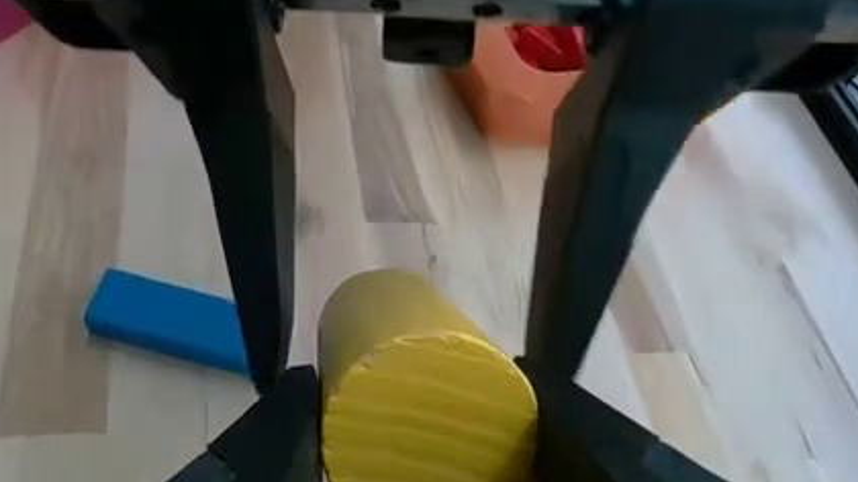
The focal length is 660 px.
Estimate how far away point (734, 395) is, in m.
0.35
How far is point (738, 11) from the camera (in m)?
0.10
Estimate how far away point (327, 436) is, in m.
0.09
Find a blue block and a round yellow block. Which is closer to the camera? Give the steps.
Blue block: at (168, 319), depth ≈ 30.3 cm
Round yellow block: at (432, 405), depth ≈ 8.8 cm
Depths: 8.8 < 30.3
Closer: round yellow block
